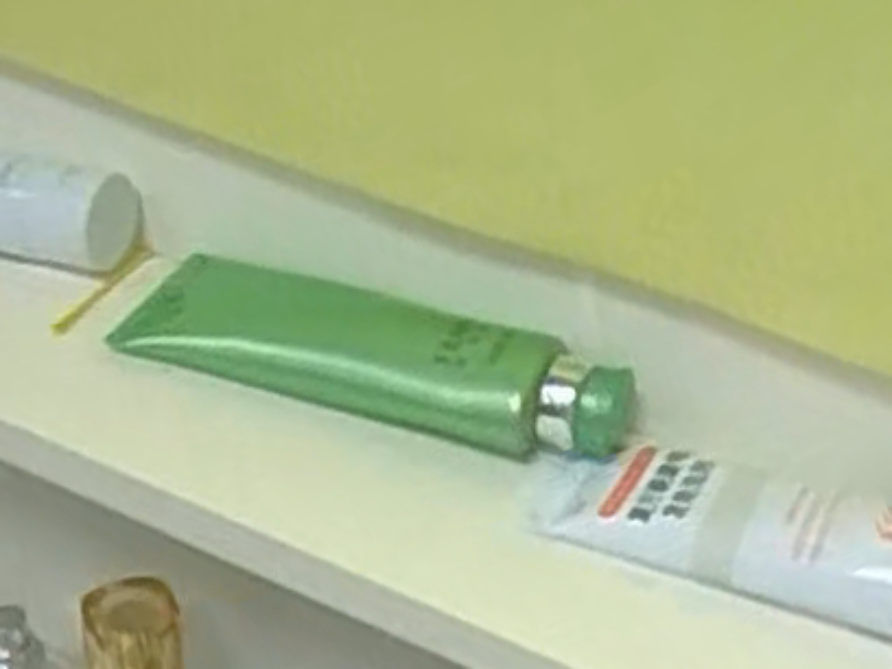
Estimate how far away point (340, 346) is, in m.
0.449
